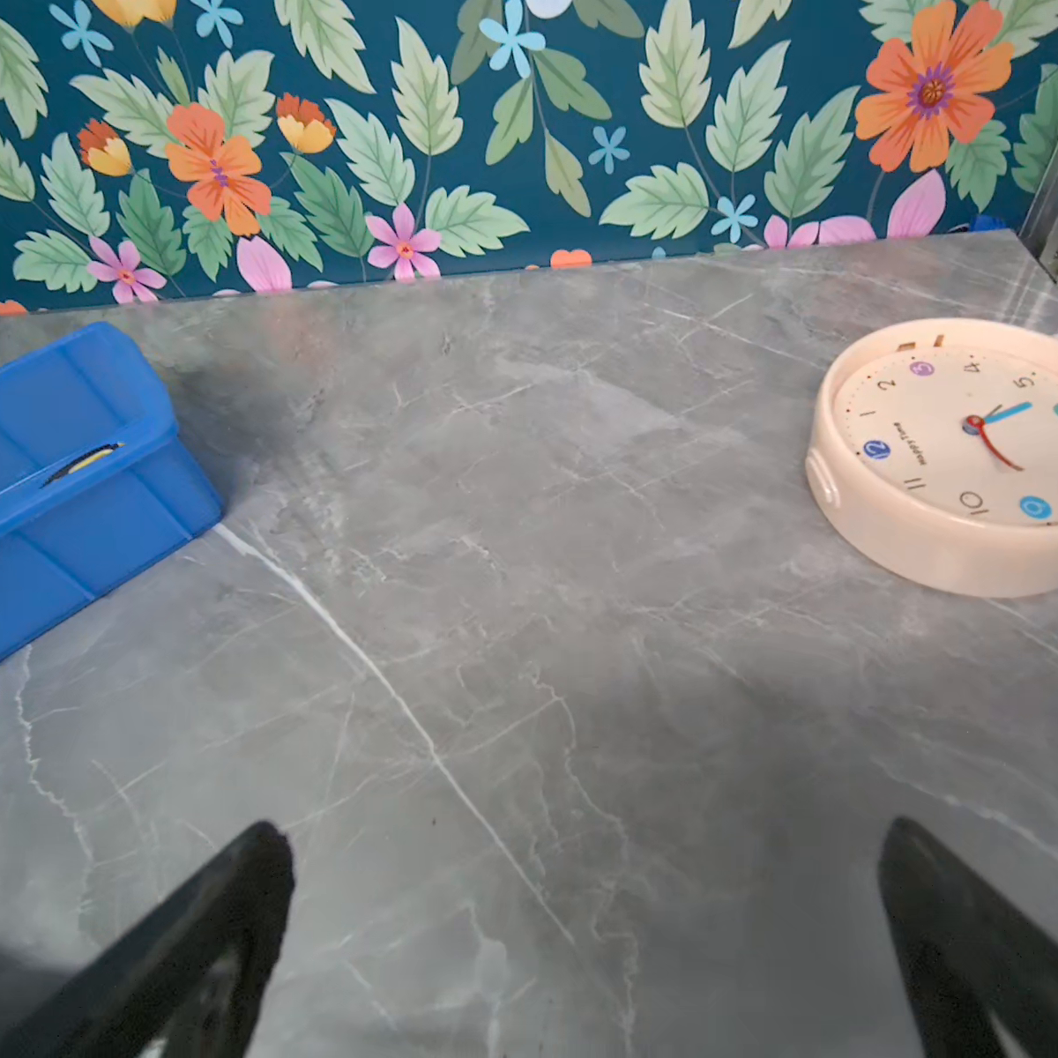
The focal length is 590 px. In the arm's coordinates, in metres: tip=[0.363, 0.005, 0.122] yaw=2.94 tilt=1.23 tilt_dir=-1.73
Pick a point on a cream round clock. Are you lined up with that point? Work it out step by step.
Cream round clock: at (985, 459)
Going straight down, the gripper lands at: (614, 969)
Offset right in the picture ≈ 0.160 m
Offset up in the picture ≈ 0.146 m
Picture right, in the arm's axes = (cos(yaw), sin(yaw)) = (cos(2.94), sin(2.94)) = (-0.980, 0.200)
Picture up, in the arm's axes = (-sin(yaw), cos(yaw)) = (-0.200, -0.980)
Move = offset right · picture right + offset up · picture up = 0.160 · (-0.980, 0.200) + 0.146 · (-0.200, -0.980) = (-0.186, -0.111) m
New position = tip + move = (0.363, 0.005) + (-0.186, -0.111) = (0.177, -0.106) m
Distance to move = √((-0.186)² + (-0.111)²) = 0.217 m
Lined up (within 0.02 m)? 0.217 ≥ 0.02, so no
